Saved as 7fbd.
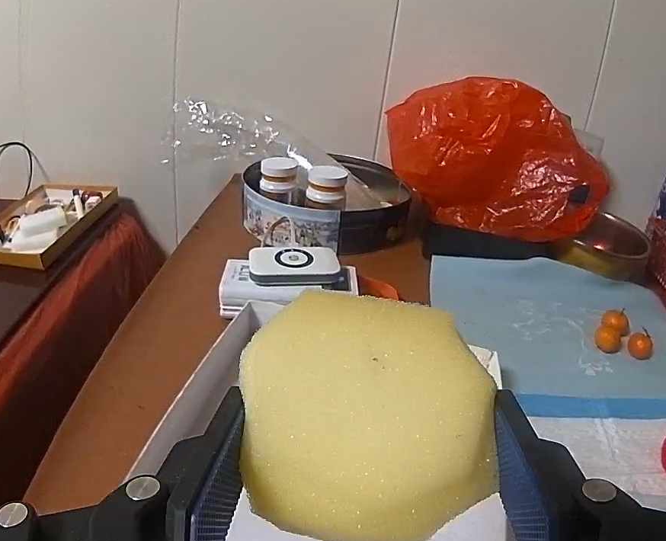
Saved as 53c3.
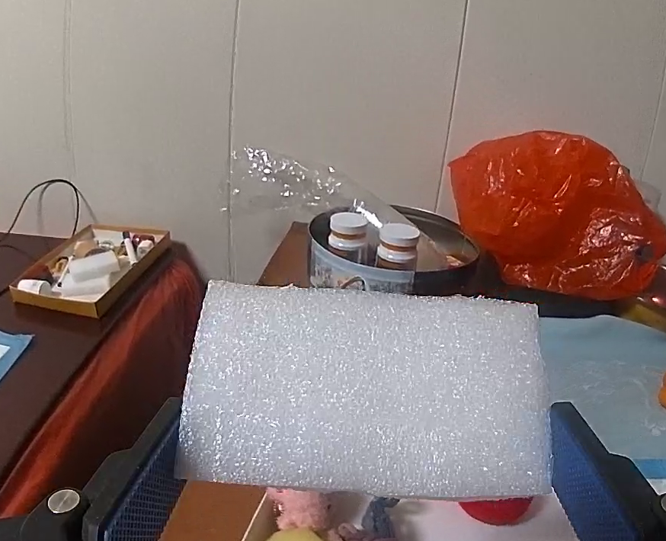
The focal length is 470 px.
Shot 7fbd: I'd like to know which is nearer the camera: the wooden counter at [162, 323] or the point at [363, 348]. the point at [363, 348]
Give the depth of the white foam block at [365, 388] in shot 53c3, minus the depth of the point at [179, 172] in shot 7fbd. -77.6 centimeters
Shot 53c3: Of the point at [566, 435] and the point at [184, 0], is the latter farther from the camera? yes
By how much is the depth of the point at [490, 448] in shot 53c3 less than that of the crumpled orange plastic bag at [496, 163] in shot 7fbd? 50.0 centimeters
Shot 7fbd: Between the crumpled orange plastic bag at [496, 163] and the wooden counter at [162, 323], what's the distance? 46.6 centimeters
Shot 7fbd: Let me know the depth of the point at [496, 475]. 9.9 centimeters
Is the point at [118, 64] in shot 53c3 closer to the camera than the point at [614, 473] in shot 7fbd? no
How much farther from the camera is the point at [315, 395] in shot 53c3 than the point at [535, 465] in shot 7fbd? 2.6 centimeters
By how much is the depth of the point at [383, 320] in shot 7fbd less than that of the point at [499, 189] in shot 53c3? 50.0 centimeters
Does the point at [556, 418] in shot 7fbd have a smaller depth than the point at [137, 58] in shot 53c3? yes
